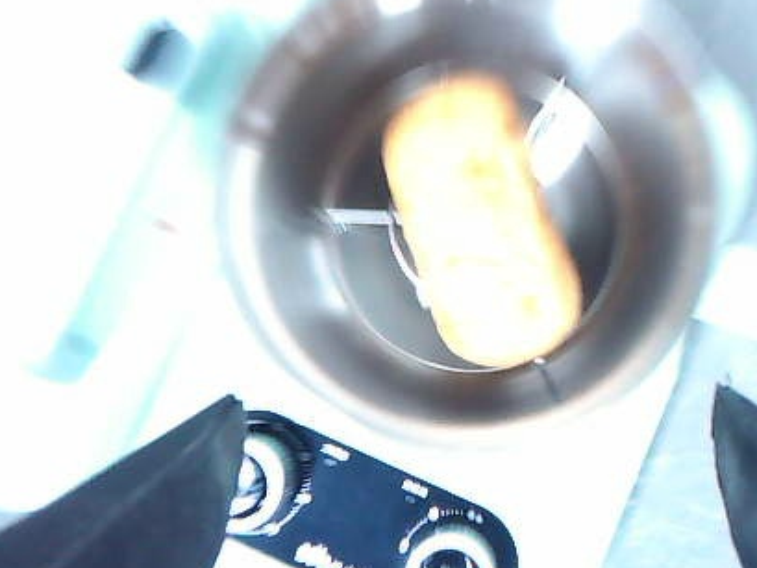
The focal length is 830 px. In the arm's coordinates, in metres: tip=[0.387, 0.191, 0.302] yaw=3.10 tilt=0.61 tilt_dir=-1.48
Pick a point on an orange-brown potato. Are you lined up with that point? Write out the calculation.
Orange-brown potato: at (480, 219)
Going straight down, the gripper lands at: (516, 416)
Error right in the picture ≈ -0.010 m
Error up in the picture ≈ 0.058 m
Picture right, in the arm's axes = (cos(yaw), sin(yaw)) = (cos(3.10), sin(3.10)) = (-0.999, 0.042)
Picture up, in the arm's axes = (-sin(yaw), cos(yaw)) = (-0.042, -0.999)
Move = error right × picture right + error up × picture up = -0.010 × (-0.999, 0.042) + 0.058 × (-0.042, -0.999) = (0.008, -0.058) m
Target = tip + move = (0.387, 0.191) + (0.008, -0.058) = (0.395, 0.133) m
Distance to move = √(0.008² + (-0.058)²) = 0.059 m
Lined up (within 0.02 m)? 0.059 ≥ 0.02, so no
